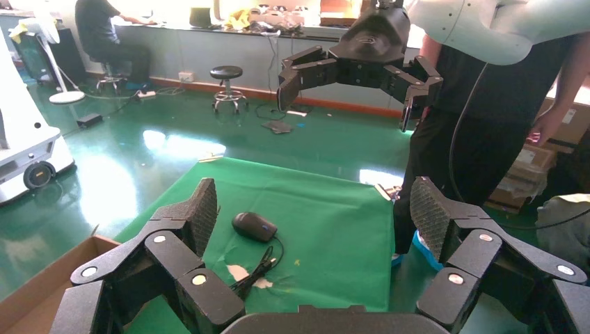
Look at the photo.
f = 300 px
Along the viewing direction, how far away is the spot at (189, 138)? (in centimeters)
Close to 279.2 centimeters.
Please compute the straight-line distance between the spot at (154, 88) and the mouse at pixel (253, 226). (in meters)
I get 3.847 meters.
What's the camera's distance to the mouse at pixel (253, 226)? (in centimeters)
Close to 66.9 centimeters.
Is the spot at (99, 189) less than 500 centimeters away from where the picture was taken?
Yep.
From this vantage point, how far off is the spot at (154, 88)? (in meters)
About 3.891 meters from the camera.
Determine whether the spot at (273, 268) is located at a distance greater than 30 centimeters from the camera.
Yep.
